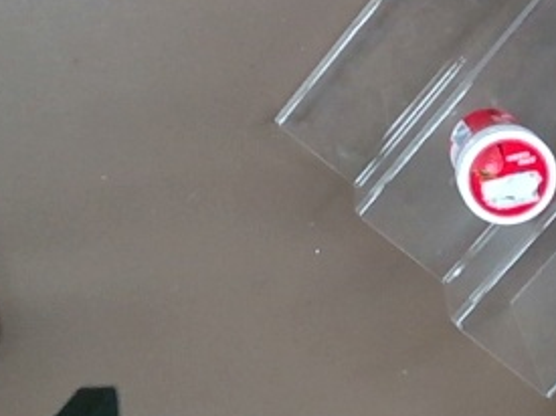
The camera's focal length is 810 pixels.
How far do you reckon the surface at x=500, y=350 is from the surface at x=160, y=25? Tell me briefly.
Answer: approx 34.2 centimetres
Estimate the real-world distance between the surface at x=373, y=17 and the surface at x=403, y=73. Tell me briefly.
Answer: My estimate is 4.7 centimetres.
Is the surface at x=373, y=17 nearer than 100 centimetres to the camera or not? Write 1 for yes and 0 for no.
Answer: 1
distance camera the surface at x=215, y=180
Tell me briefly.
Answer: I'd say 61.9 centimetres.
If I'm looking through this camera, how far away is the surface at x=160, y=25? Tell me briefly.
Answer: About 59.1 centimetres from the camera.
